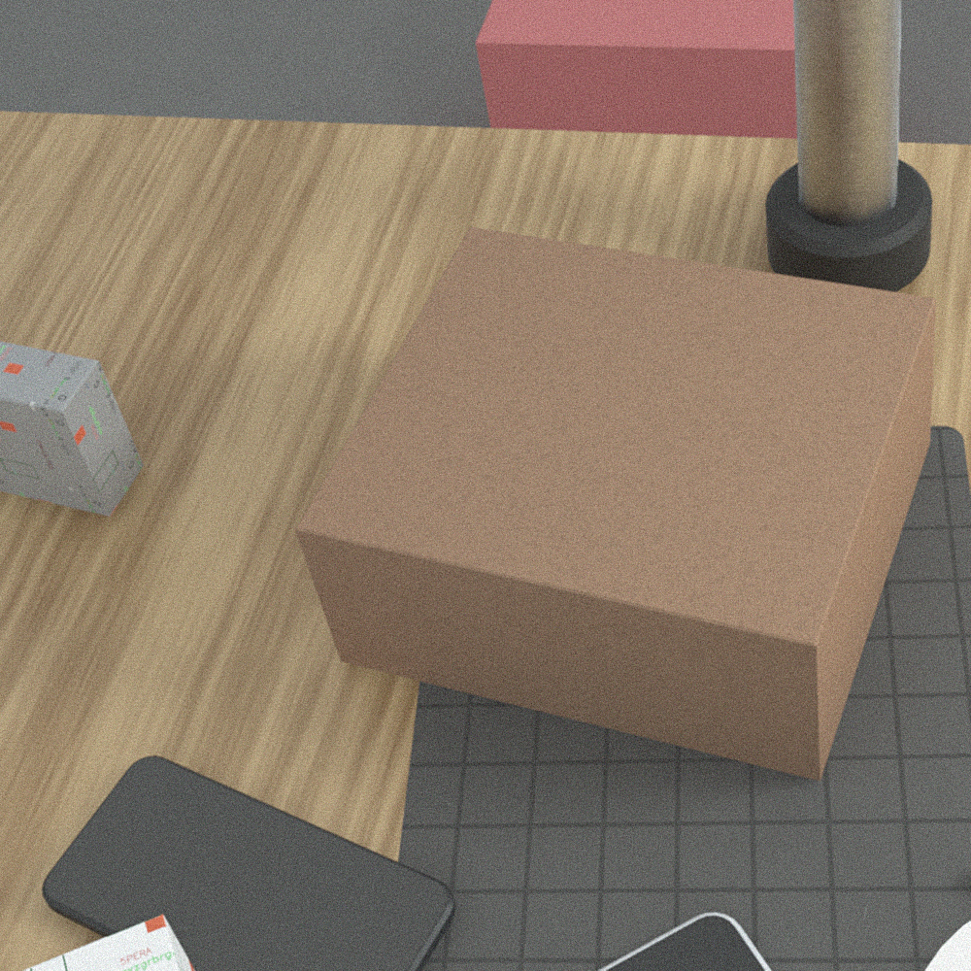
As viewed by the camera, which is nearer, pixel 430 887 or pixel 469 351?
pixel 430 887

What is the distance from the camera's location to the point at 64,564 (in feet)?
2.613

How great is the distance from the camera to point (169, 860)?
0.681m

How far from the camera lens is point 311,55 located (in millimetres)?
2355

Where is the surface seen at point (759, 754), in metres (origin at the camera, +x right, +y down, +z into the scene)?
(0.099, 0.097, 0.673)

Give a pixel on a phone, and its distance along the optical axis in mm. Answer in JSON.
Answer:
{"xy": [243, 881], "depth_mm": 671}

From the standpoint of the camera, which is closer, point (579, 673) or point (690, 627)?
point (690, 627)

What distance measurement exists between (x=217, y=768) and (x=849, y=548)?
0.837 ft

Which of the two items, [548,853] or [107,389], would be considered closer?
[548,853]

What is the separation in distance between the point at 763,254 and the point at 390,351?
17.7cm

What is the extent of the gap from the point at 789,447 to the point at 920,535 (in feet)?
0.327

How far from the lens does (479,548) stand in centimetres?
65.9

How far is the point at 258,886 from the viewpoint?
0.668 meters

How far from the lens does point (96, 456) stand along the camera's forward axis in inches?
31.14

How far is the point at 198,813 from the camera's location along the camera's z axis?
0.693 metres

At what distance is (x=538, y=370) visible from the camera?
713 millimetres

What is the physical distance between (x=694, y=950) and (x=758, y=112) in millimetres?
1444

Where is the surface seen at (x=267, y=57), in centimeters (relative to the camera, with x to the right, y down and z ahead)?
(-27.6, -54.2, 236.6)
